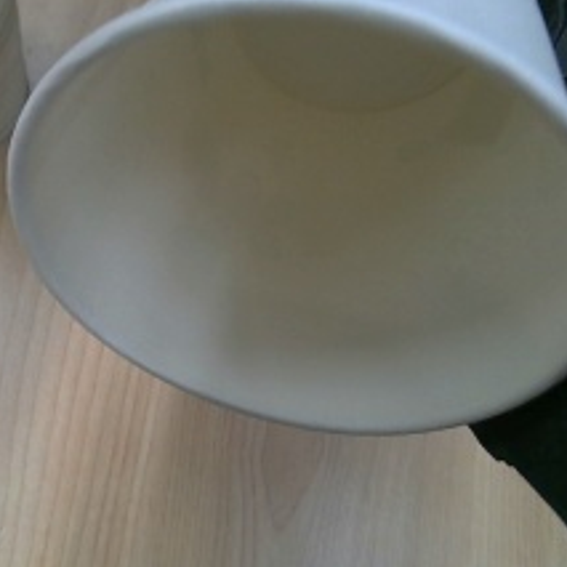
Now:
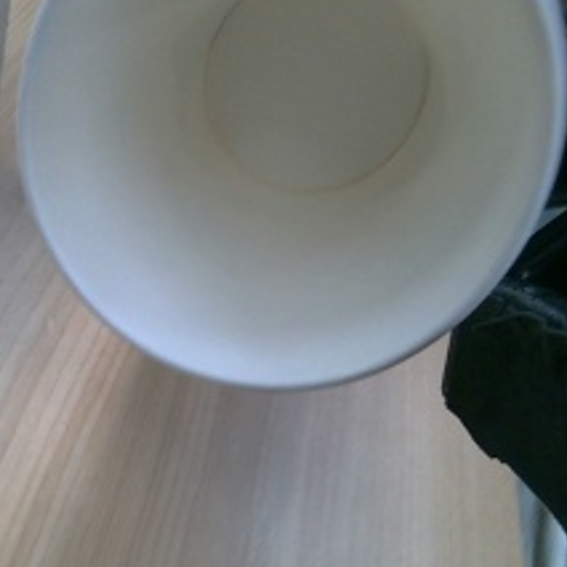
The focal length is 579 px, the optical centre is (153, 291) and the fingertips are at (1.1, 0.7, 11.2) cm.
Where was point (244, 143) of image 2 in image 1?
[281, 68]
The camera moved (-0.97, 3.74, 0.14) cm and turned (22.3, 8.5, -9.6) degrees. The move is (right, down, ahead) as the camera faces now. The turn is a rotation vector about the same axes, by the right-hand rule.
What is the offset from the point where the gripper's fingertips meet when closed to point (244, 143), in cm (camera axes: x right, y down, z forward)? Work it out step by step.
Same point in image 1: (281, 68)
Lens distortion: small
Corrected for the turn = (281, 68) rotated by (-22.3, -8.5, 9.6) degrees = (202, 320)
Parallax in y = 320 - 143 = 177 px
Pixels from centre = 320 - 291 = 29 px
Depth = (focal length * move down - pixels from centre * move ahead) / parallax = (579 * 3.74 - 29 * 0.14) / 177 = (2165.46 - 4.06) / 177 = 2161.4 / 177 = 12.2 cm
Right of the camera = (x - centre x) * depth / focal length = (244 - 153) * 12.2 / 579 = 1.9 cm
Down from the camera = (y - centre y) * depth / focal length = (143 - 291) * 12.2 / 579 = -3.1 cm
Offset = (right, down, depth) - fingertips = (1.9, -3.1, 12.2) - (1.1, 0.7, 11.2) = (0.8, -3.8, 1.0) cm
Between the fingers? no
